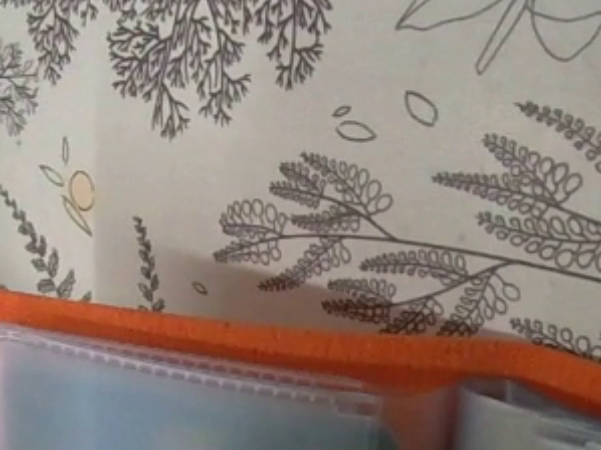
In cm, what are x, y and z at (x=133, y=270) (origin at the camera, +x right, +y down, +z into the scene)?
(-3.0, 0.8, 14.0)

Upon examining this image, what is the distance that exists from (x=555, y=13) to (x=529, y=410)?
4.5 cm

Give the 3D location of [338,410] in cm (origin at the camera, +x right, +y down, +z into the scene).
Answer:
(0.5, 2.3, 9.7)

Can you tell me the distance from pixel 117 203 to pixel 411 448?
0.07 meters

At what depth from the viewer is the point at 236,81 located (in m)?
0.12

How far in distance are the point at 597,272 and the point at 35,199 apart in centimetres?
11.0

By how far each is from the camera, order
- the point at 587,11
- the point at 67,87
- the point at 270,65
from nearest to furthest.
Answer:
the point at 587,11, the point at 270,65, the point at 67,87

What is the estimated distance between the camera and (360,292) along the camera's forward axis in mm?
109

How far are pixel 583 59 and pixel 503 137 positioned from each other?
1.2 centimetres

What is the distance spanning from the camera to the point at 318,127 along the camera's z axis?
0.11 meters

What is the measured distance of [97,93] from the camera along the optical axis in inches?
5.53

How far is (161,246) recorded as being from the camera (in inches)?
5.29

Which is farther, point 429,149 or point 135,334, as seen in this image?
point 135,334

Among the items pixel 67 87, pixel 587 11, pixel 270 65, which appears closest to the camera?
pixel 587 11

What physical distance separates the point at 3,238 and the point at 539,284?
0.12 meters

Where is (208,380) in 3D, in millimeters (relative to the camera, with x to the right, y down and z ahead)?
(-13, 22, 107)

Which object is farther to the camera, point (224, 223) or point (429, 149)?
point (224, 223)

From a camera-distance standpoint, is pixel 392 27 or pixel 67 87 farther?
pixel 67 87

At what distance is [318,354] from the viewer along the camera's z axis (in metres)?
0.11

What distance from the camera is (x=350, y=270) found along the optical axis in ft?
0.36

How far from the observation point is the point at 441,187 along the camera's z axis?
0.329 feet

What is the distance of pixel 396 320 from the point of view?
0.347 feet
